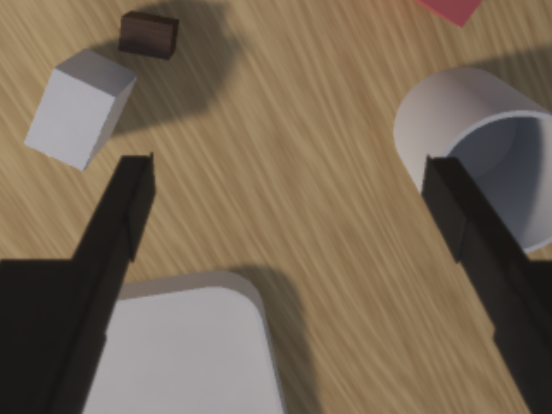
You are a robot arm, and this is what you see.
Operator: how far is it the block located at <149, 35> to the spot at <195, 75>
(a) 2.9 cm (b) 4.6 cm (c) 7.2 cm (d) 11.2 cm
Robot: (b)
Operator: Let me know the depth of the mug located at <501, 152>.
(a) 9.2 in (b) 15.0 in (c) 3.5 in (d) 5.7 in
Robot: (b)
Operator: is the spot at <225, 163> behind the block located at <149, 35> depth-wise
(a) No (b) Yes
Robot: (b)
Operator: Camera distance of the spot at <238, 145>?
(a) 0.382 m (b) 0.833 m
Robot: (a)
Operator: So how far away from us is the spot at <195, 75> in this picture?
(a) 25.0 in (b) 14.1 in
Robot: (b)
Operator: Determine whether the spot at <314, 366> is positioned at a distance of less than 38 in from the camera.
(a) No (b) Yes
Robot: (b)
